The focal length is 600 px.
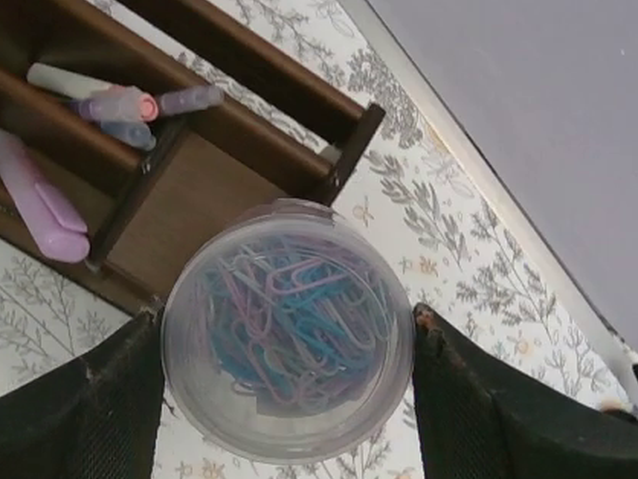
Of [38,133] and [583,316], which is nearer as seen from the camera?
[38,133]

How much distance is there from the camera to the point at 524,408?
0.281 ft

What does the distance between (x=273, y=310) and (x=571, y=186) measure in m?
0.35

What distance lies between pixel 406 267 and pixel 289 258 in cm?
28.3

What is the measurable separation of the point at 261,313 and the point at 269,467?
10.09 inches

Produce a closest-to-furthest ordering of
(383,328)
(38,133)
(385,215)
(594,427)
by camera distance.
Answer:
(594,427) → (383,328) → (38,133) → (385,215)

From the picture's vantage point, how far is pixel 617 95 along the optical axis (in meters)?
0.37

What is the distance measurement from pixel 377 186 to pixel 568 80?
142 millimetres

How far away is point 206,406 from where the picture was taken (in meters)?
0.15

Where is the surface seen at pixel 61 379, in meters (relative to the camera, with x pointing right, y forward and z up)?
(-0.041, 0.095, -0.022)

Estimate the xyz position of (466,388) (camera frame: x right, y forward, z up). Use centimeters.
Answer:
(2.5, 10.1, -2.5)

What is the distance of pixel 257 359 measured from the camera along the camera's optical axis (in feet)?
0.51

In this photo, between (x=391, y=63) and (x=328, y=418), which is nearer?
(x=328, y=418)

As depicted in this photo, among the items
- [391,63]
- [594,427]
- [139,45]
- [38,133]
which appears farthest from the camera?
[391,63]

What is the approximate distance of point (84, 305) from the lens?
0.36 m

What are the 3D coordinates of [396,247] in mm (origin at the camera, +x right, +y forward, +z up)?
(55, 431, -6)

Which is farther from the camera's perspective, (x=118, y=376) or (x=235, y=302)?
(x=235, y=302)

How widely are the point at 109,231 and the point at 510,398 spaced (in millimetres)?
230

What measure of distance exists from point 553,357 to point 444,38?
252 millimetres

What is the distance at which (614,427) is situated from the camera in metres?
0.08

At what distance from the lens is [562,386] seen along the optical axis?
45.4 centimetres

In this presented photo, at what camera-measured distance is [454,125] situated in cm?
47.7

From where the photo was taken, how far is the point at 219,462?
370 mm
